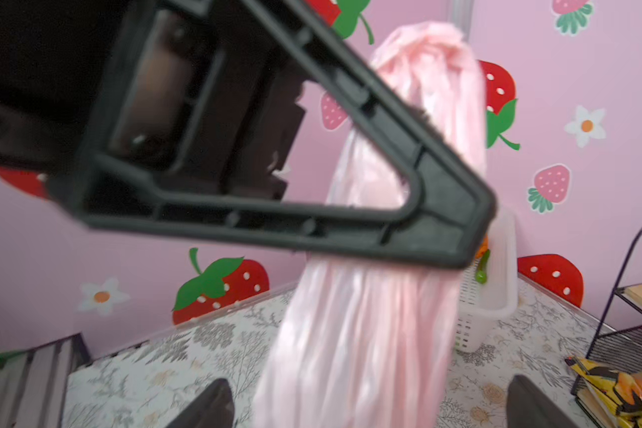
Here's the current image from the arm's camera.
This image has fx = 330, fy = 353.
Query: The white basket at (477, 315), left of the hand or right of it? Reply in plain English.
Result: To bring the tool in line with the white basket at (477, 315), nudge it right.
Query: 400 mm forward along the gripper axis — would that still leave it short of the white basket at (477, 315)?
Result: nope
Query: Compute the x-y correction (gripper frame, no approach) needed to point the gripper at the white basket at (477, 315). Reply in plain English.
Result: In the gripper's frame, pointing the fingers straight at the white basket at (477, 315) calls for a shift of 135 mm right and 209 mm down.
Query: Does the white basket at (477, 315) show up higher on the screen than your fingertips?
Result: Yep.
